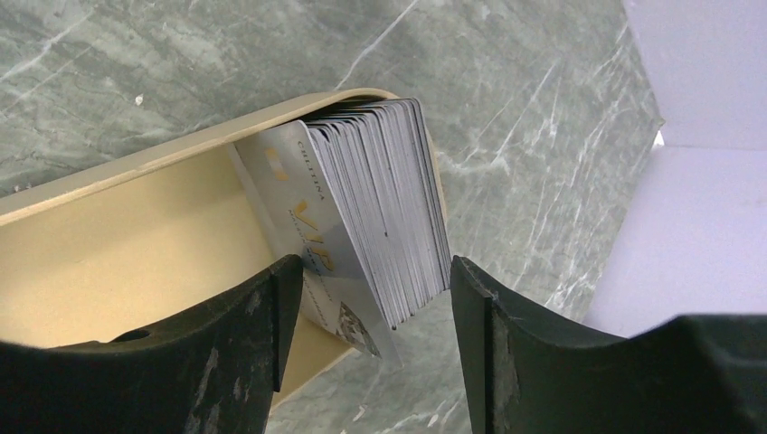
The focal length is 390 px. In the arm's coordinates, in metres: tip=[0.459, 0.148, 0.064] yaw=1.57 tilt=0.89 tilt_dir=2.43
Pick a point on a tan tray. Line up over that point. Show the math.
Tan tray: pixel (131, 237)
Going straight down, the gripper lands at: (375, 264)
Gap right in the image ≈ -0.072 m
Gap up in the image ≈ 0.013 m
Image right, in the arm's axes = (cos(yaw), sin(yaw)) = (cos(1.57), sin(1.57)) = (0.001, 1.000)
Image up, in the arm's axes = (-sin(yaw), cos(yaw)) = (-1.000, 0.001)
Move = gap right · image right + gap up · image up = -0.072 · (0.001, 1.000) + 0.013 · (-1.000, 0.001) = (-0.013, -0.072) m
New position = tip + move = (0.459, 0.148) + (-0.013, -0.072) = (0.446, 0.076) m
Length of the move = √((-0.013)² + (-0.072)²) = 0.073 m
Lined up to begin with (within 0.02 m)? 0.073 ≥ 0.02, so no
